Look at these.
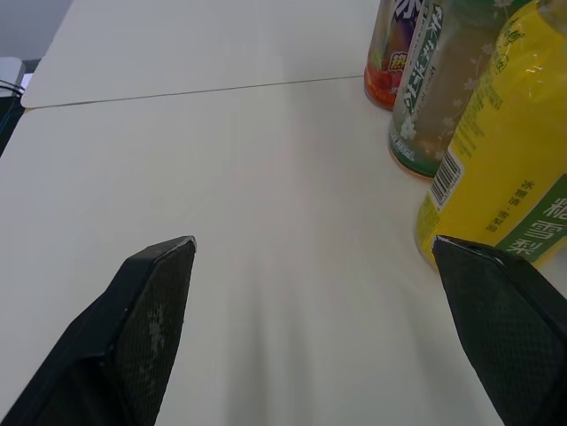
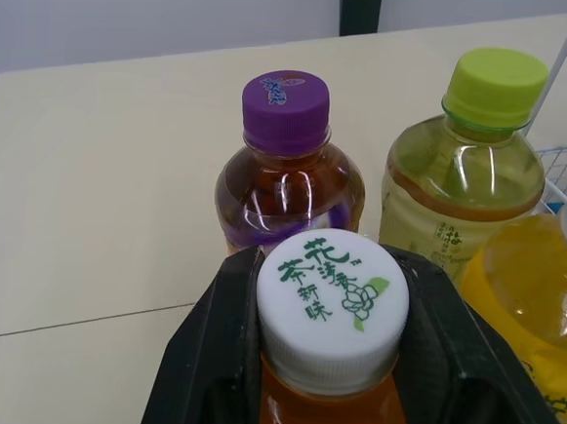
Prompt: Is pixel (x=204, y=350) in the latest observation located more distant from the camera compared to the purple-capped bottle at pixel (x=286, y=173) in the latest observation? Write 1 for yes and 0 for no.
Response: 0

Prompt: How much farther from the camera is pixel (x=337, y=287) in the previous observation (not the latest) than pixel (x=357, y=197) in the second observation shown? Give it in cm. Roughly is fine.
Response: 3 cm.

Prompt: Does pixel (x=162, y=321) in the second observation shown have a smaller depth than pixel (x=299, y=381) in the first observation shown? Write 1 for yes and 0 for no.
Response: 0

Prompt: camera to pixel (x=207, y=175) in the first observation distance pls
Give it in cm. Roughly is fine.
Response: 23 cm.

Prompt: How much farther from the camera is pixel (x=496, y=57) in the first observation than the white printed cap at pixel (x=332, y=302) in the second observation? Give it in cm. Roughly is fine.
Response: 5 cm.

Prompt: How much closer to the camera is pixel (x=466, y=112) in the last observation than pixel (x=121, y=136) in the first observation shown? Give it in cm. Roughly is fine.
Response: 12 cm.

